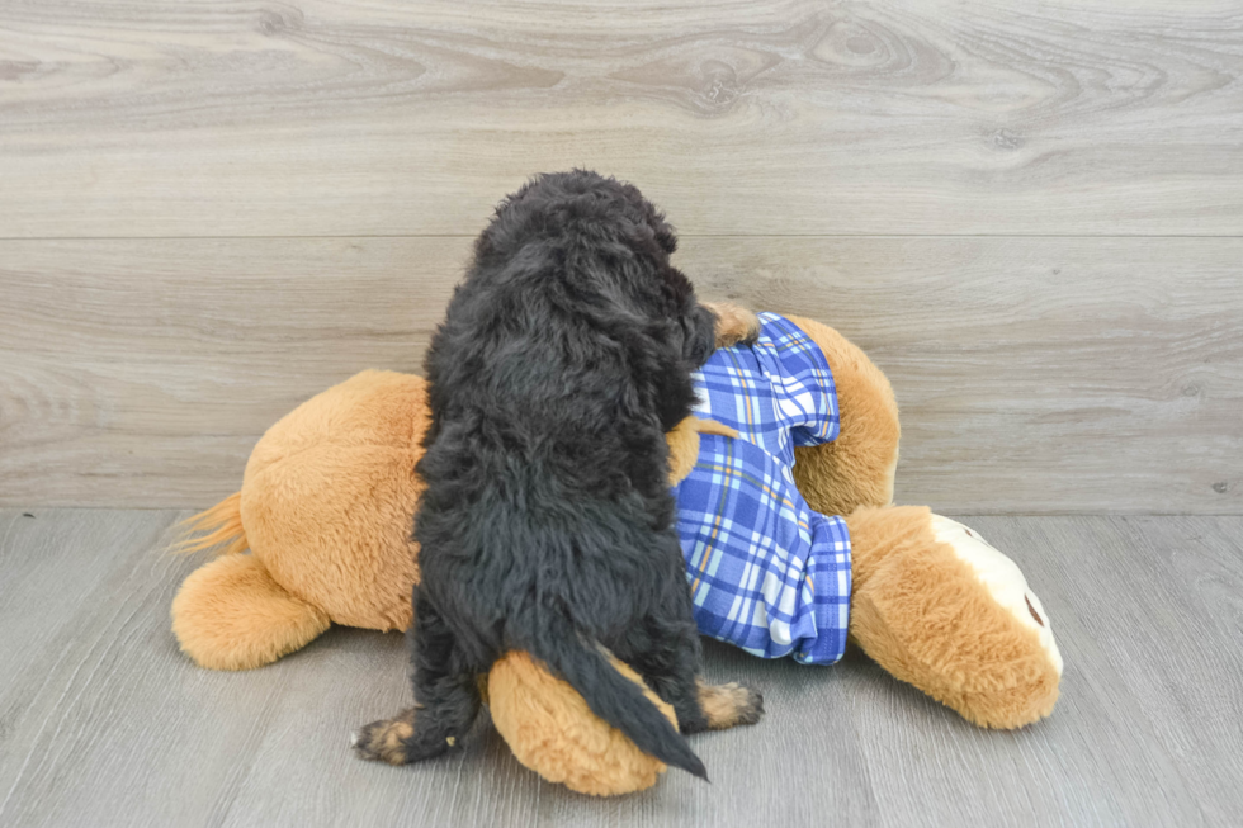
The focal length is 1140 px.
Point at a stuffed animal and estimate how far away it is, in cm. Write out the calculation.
Pixel: (737, 549)
Edges: (185, 543), (1016, 568)
Apparent size = sqrt((1016 - 185)**2 + (568 - 543)**2) = 831 px
Real size ~ 46.1 cm
Distance from the camera = focal length * real size / apparent size = 1140 * 46.1 / 831 = 63.2 cm
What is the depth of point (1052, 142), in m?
0.705
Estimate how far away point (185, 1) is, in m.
0.696
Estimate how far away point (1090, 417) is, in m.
0.780
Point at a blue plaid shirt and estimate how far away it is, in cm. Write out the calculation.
Pixel: (762, 506)
Edges: (760, 316), (773, 656)
Apparent size = sqrt((773 - 760)**2 + (656 - 316)**2) = 340 px
Real size ~ 18.5 cm
Distance from the camera = focal length * real size / apparent size = 1140 * 18.5 / 340 = 62.0 cm
